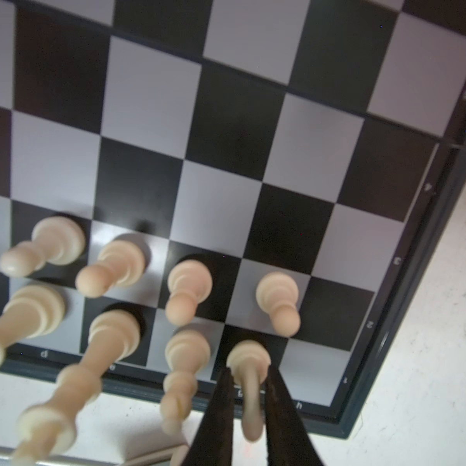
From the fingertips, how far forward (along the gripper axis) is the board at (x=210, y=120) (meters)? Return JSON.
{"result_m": 0.030}
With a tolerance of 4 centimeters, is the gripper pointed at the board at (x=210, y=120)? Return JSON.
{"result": false}
